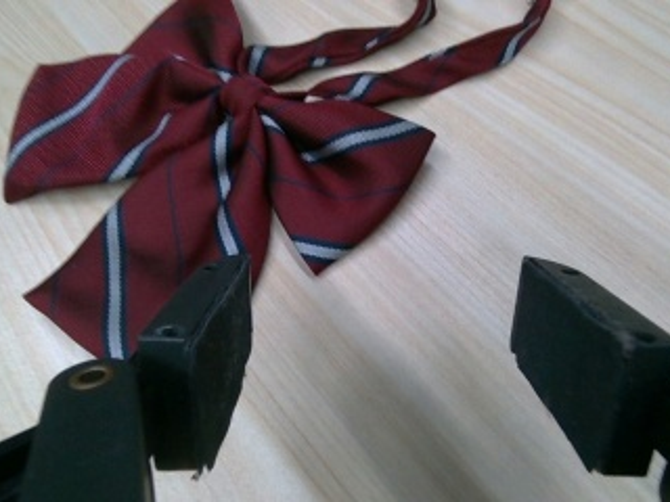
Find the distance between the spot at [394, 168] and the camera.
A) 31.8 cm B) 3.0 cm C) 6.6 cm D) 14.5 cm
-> D
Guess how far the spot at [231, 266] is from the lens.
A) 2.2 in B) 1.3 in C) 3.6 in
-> C
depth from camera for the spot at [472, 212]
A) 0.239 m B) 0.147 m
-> B
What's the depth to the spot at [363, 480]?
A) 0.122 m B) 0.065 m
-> A
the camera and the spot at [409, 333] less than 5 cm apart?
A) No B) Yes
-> A
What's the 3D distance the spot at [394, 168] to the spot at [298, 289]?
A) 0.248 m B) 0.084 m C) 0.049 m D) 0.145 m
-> C
